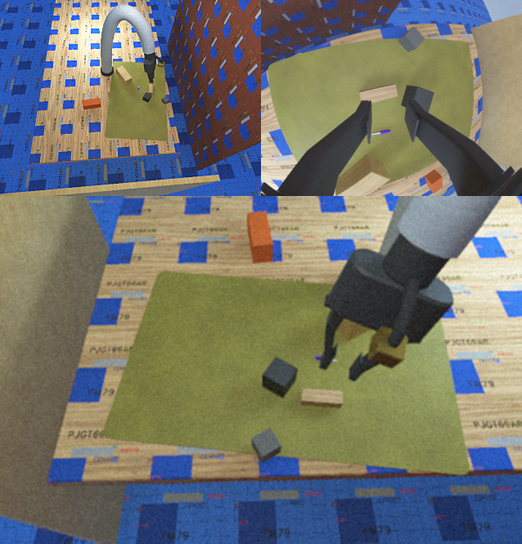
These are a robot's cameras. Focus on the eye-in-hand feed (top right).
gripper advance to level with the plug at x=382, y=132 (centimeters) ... 6.9
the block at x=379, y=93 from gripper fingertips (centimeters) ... 7.9
